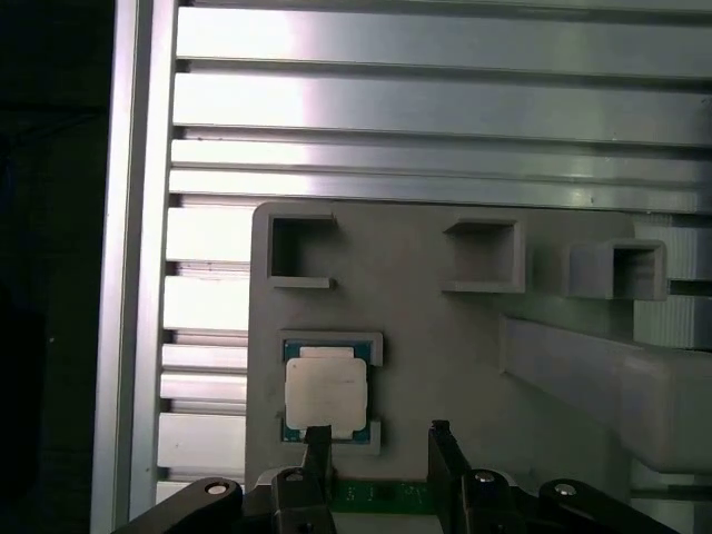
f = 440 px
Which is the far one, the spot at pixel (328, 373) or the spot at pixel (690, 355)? the spot at pixel (328, 373)
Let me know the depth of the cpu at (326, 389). 9.2 inches
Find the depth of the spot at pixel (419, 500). 9.2 inches
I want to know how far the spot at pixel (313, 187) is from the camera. 10.2 inches
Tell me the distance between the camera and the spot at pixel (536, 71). 10.2 inches
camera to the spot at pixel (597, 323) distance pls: 9.9 inches
